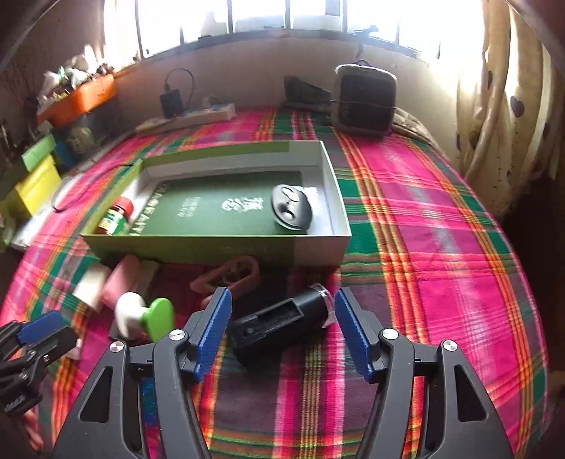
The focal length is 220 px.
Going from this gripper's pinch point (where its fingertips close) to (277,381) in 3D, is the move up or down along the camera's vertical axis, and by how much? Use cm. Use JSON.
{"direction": "down", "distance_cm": 4.9}

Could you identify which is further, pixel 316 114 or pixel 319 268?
pixel 316 114

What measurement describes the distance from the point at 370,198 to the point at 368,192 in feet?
0.04

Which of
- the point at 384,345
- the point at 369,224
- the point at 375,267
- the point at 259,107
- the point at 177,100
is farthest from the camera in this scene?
the point at 259,107

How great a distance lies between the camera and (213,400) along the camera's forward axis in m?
0.10

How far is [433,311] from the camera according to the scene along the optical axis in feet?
0.43

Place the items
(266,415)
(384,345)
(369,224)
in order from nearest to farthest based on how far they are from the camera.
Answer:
(384,345), (266,415), (369,224)

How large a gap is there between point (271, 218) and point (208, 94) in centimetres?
47.9

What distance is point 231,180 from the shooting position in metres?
0.24

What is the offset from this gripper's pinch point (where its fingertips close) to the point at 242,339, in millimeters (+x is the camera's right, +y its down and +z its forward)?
(-23, 21, -19)

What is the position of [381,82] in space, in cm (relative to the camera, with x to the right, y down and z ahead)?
(16.6, -25.6, 26.4)

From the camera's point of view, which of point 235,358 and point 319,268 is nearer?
point 235,358

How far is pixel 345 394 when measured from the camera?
0.328ft

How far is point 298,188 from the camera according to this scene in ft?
0.74

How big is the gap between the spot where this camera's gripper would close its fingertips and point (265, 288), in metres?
0.03

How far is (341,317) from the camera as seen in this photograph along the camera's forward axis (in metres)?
0.10

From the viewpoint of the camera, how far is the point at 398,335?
72 mm

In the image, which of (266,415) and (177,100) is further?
(177,100)

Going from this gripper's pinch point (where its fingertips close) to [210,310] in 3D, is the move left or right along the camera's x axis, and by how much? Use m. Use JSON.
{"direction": "left", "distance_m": 0.033}

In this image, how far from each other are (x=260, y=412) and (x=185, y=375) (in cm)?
6.6

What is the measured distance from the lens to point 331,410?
0.308ft

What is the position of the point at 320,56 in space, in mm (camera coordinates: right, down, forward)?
(93, -430, 378)

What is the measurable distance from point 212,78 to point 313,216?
49.4 centimetres

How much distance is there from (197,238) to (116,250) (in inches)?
3.76

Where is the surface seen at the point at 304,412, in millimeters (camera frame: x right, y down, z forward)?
(13, 101, 94)

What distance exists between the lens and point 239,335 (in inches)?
4.39

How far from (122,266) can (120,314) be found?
0.05 m
